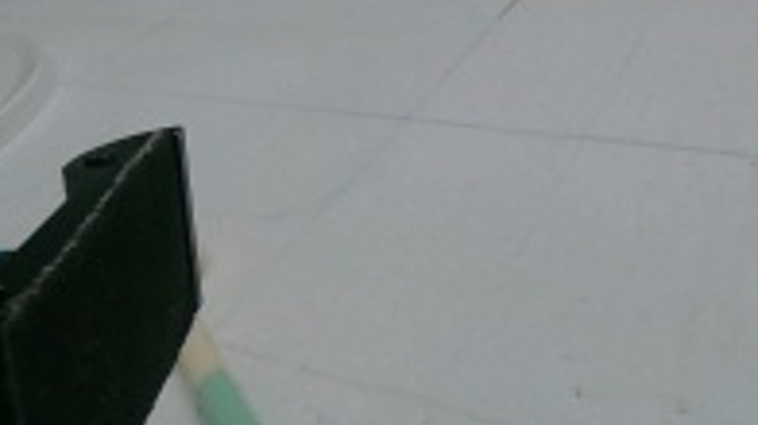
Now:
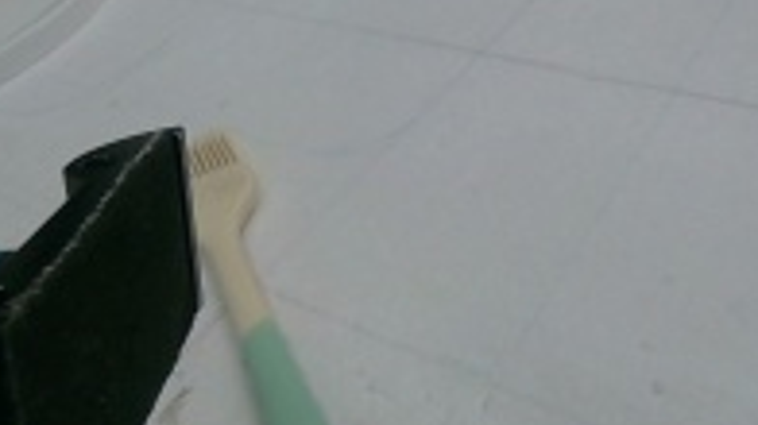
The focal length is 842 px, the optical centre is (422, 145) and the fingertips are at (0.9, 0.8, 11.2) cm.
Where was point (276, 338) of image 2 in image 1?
[228, 385]
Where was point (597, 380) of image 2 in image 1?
[524, 391]
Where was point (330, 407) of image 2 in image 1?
out of view
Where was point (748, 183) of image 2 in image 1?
[653, 211]
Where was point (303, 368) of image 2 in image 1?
[255, 409]
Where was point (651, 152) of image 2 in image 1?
[565, 192]
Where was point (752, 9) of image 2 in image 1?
[648, 62]
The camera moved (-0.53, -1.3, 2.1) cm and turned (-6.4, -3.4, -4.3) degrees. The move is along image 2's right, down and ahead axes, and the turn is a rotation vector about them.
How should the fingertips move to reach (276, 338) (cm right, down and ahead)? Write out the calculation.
Match in image 1: (228, 385)
Lens distortion: small
Without the rotation = (228, 385) rotated by (6.4, 3.4, 4.3) degrees = (271, 271)
Parallax in y = 271 - 338 = -67 px
Pixels from centre = 271 - 145 = 126 px
Depth = (focal length * move down - pixels from centre * move ahead) / parallax = (842 * (-1.3) - 126 * 2.1) / (-67) = (-1094.6 - 264.6) / (-67) = -1359.2 / (-67) = 20.3 cm
Right of the camera = (x - centre x) * depth / focal length = (276 - 422) * 20.3 / 842 = -3.5 cm
Down from the camera = (y - centre y) * depth / focal length = (338 - 145) * 20.3 / 842 = 4.7 cm
From the fingertips = (right, down, depth) - fingertips = (-3.5, 4.7, 20.3) - (0.9, 0.8, 11.2) = (-4.4, 3.9, 9.1) cm
Between the fingers? no
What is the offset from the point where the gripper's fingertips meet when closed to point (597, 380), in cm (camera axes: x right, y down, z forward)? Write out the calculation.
Match in image 1: (524, 391)
Lens distortion: small
Without the rotation = (524, 391) rotated by (6.4, 3.4, 4.3) degrees = (557, 302)
Parallax in y = 302 - 380 = -78 px
Pixels from centre = 302 - 145 = 157 px
Depth = (focal length * move down - pixels from centre * move ahead) / parallax = (842 * (-1.3) - 157 * 2.1) / (-78) = (-1094.6 - 329.7) / (-78) = -1424.3 / (-78) = 18.3 cm
Right of the camera = (x - centre x) * depth / focal length = (597 - 422) * 18.3 / 842 = 3.8 cm
Down from the camera = (y - centre y) * depth / focal length = (380 - 145) * 18.3 / 842 = 5.1 cm
From the fingertips = (right, down, depth) - fingertips = (3.8, 5.1, 18.3) - (0.9, 0.8, 11.2) = (2.9, 4.3, 7.1) cm
Between the fingers? no
